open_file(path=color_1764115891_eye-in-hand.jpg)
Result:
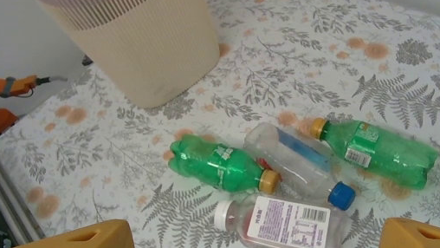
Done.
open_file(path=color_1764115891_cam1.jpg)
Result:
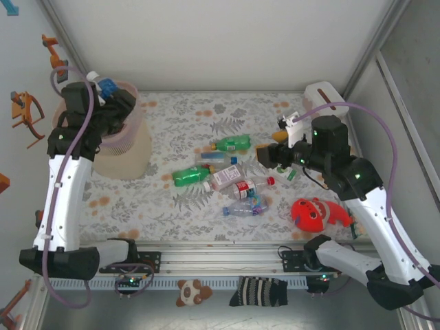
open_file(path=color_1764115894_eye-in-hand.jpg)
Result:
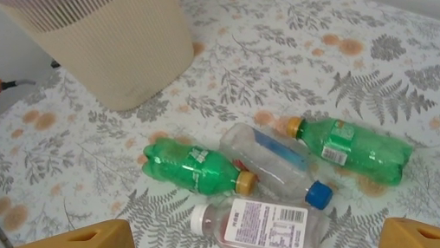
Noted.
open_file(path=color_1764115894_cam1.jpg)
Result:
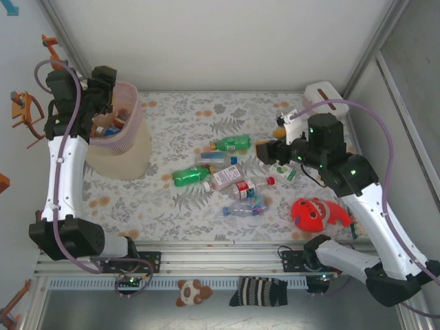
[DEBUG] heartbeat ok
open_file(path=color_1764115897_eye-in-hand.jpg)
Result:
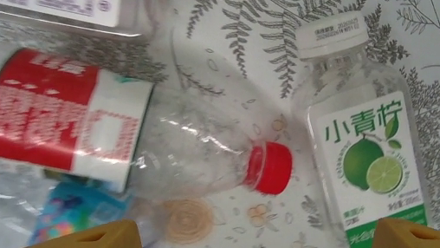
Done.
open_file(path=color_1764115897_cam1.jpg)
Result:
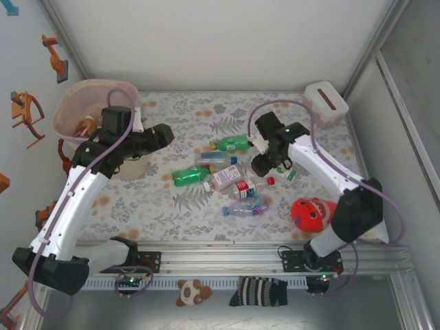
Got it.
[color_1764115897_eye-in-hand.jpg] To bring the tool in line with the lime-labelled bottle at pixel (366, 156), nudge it right.
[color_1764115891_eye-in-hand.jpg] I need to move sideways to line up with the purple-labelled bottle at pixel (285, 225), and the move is 36 millimetres to the right.
